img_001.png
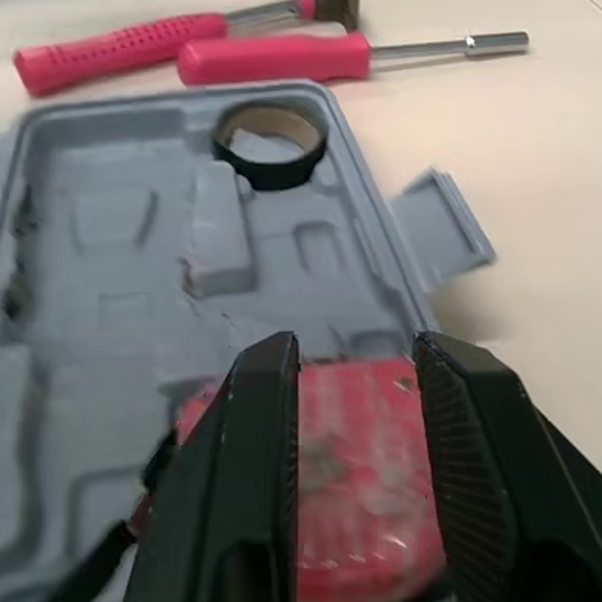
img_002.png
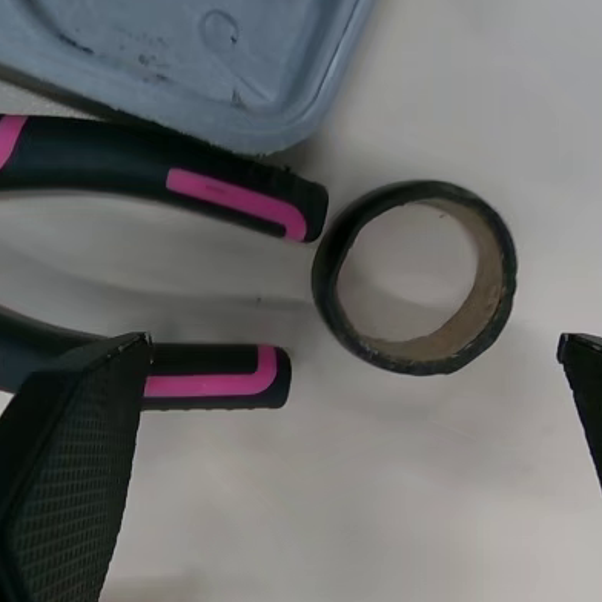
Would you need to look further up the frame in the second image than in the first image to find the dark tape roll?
No
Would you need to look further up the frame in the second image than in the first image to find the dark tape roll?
No
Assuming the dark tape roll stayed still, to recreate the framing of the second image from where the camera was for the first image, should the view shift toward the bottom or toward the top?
Toward the top
